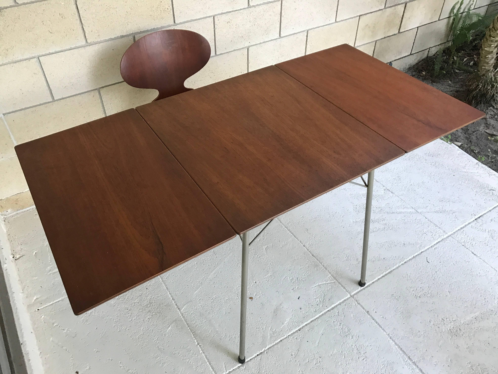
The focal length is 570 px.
Does the concrete paving slab at (347, 229) surpass 1 m in width?
no
How wide is the tubular steel leg at (243, 297) where the fingers would close on it? Reply in plain English.
The span of the tubular steel leg at (243, 297) from edge to edge is 0.02 m.
What's the physical length of the teak dining table at (221, 166)? Reply in plain English.
The estimated length of the teak dining table at (221, 166) is 1.38 m.
Determine the length of the concrete paving slab at (347, 229). Reply in plain English.
Taking its longest dimension, the concrete paving slab at (347, 229) measures about 0.73 m.
